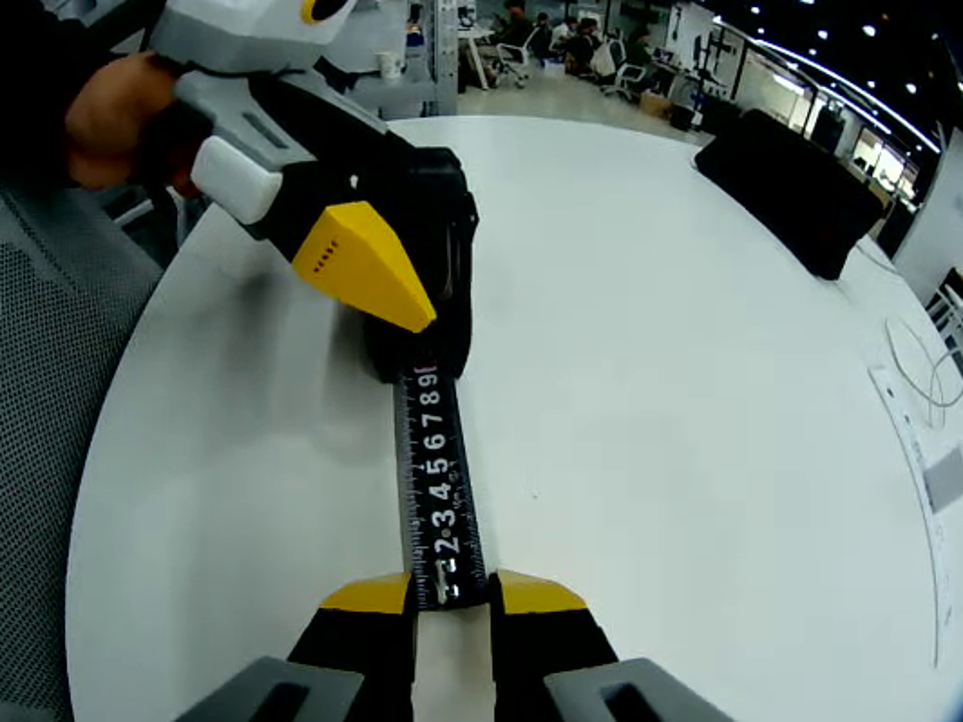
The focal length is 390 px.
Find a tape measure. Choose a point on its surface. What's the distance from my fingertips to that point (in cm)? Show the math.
Where the fingertips would meet: pixel (454, 569), depth ≈ 12.5 cm
Tape measure: pixel (440, 529), depth ≈ 12.1 cm
Ahead = object depth - fingertip depth = 12.1 - 12.5 = -0.4 cm
Right of the fingertips ≈ -0.5 cm
Down from the fingertips ≈ -1.7 cm
Distance = sqrt(ahead^2 + right^2 + down^2) = sqrt((-0.4)^2 + (-0.5)^2 + (-1.7)^2) = 1.8 cm
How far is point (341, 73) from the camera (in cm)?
70.5
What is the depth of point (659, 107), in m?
2.796
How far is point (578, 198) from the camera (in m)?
0.268
